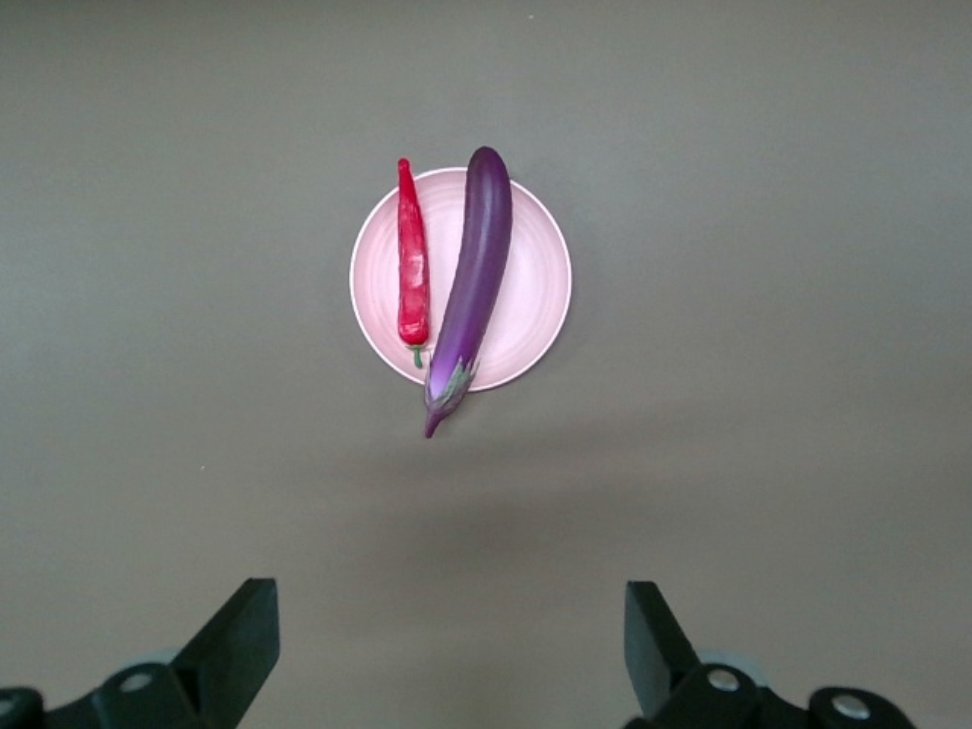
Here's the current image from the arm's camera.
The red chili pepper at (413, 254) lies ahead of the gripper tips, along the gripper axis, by 36.4 centimeters.
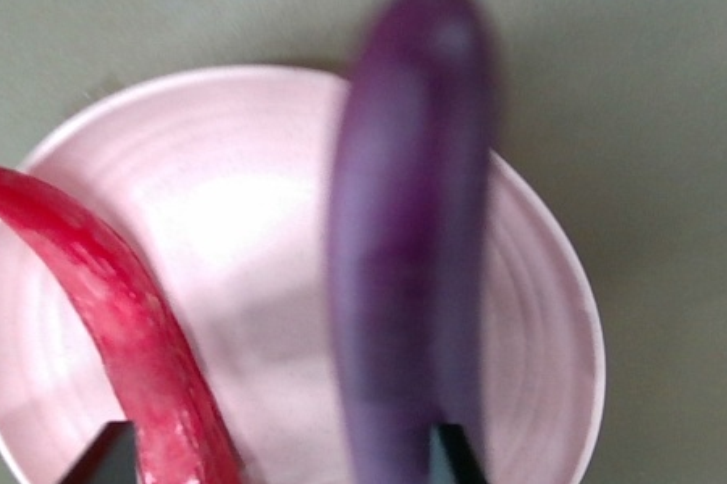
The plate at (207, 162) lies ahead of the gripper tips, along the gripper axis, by 2.8 centimeters.
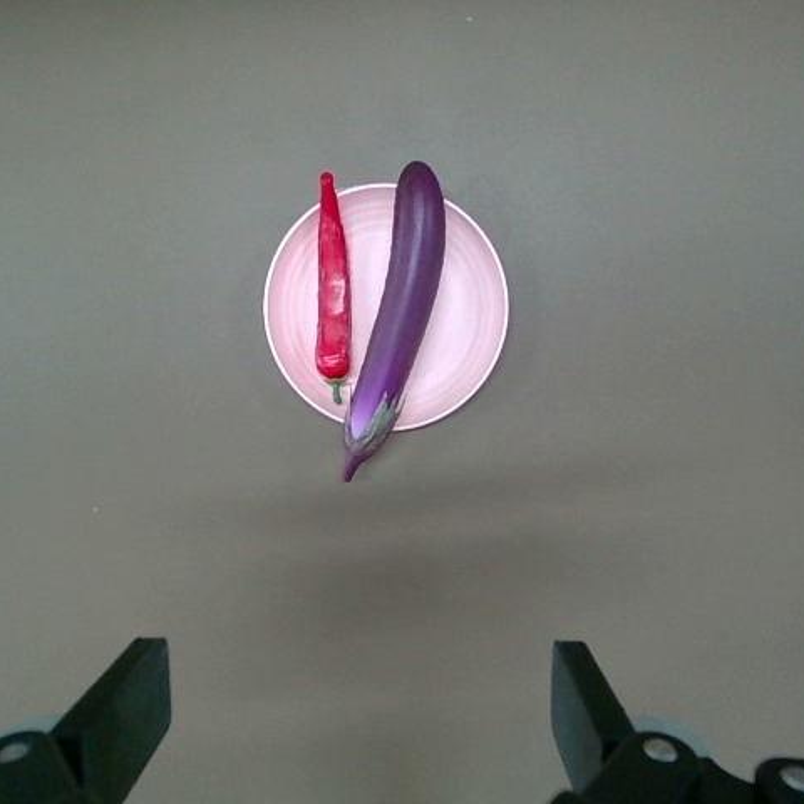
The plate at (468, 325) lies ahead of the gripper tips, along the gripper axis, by 38.0 centimeters.
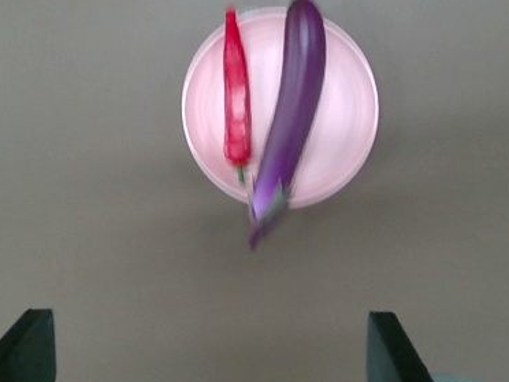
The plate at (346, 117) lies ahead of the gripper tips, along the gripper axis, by 38.0 centimeters.
